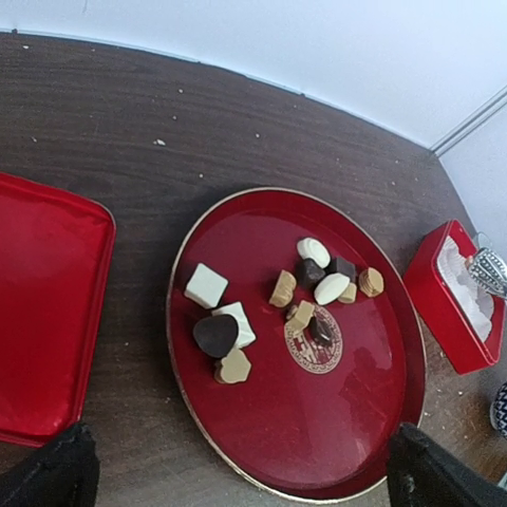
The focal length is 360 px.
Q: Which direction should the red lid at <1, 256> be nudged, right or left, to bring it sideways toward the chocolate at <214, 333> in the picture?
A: right
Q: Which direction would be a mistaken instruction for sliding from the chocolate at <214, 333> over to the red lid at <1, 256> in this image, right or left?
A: right
